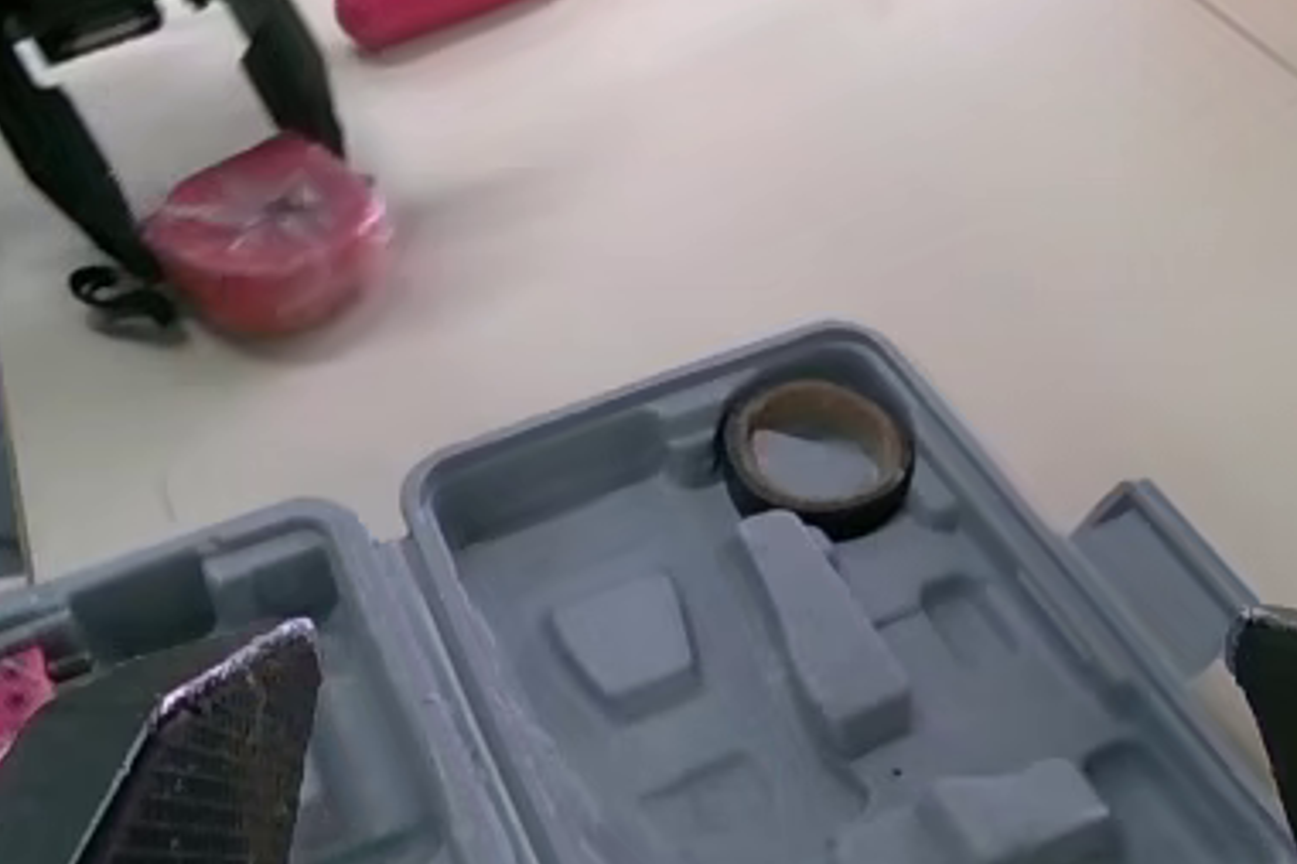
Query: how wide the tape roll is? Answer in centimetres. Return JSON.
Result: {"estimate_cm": 4.4}
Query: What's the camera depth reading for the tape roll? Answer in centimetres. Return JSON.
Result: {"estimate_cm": 30.7}
